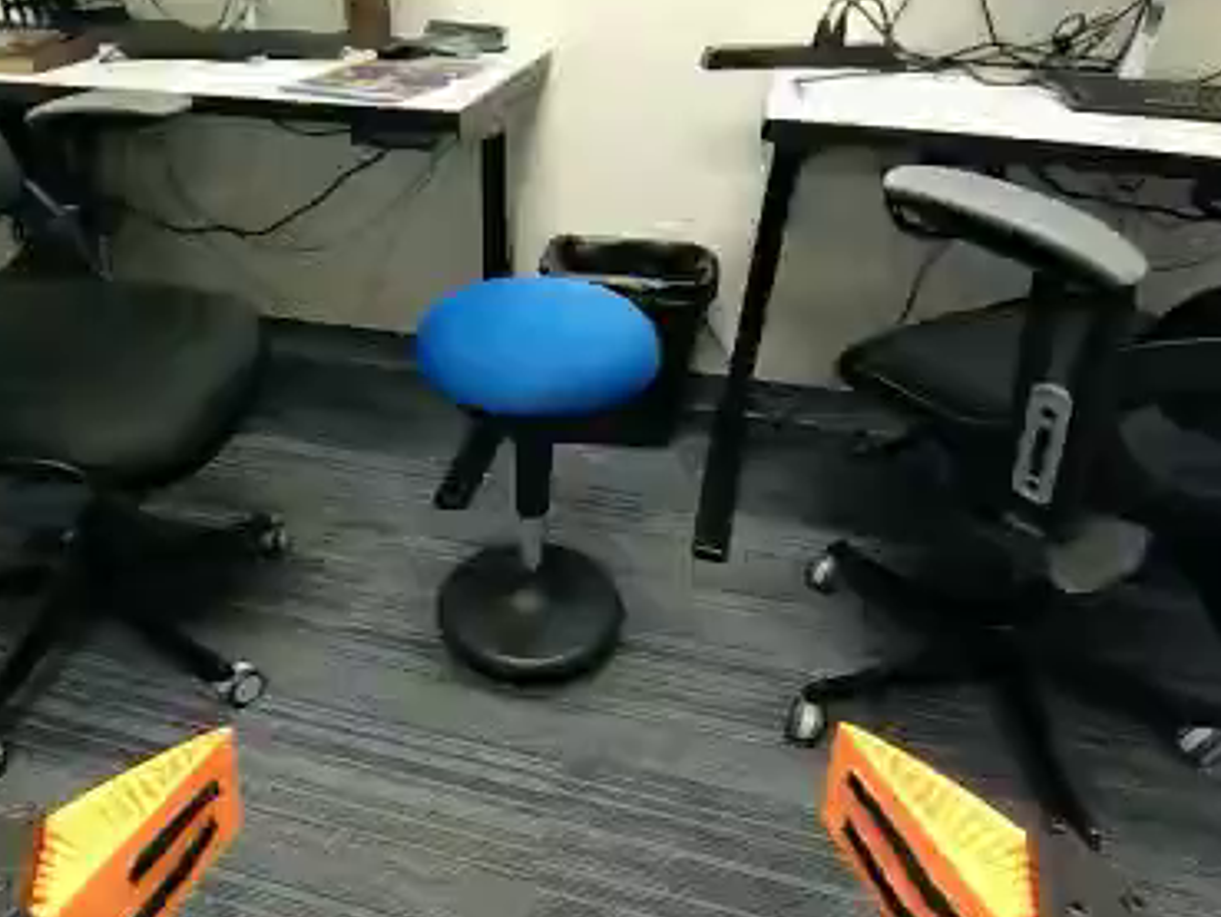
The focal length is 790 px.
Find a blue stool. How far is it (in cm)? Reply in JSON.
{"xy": [531, 352], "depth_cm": 94.8}
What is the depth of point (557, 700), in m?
1.289
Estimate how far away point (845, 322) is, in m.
1.771
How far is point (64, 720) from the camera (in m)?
1.251
